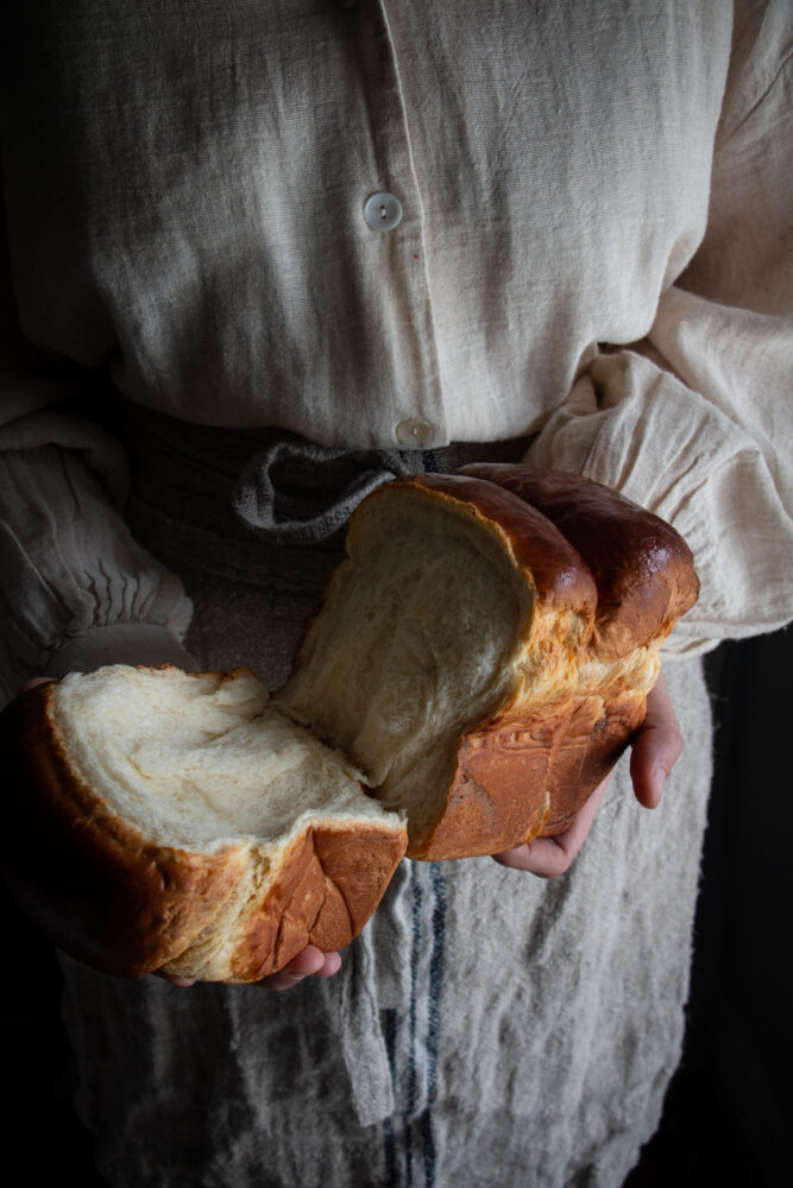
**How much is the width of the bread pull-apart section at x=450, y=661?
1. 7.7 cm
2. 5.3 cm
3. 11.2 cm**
3

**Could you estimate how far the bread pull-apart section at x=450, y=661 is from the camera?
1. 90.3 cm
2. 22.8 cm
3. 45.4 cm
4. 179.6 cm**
3

